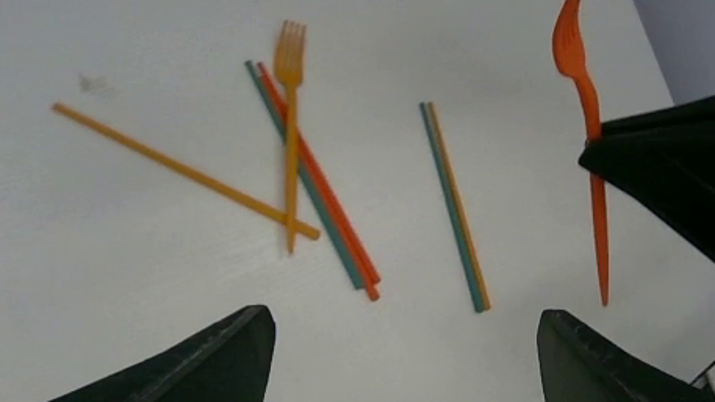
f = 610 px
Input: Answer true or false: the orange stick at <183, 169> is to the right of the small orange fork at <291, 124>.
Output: False
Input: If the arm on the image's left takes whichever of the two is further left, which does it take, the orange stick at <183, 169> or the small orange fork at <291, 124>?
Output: The orange stick
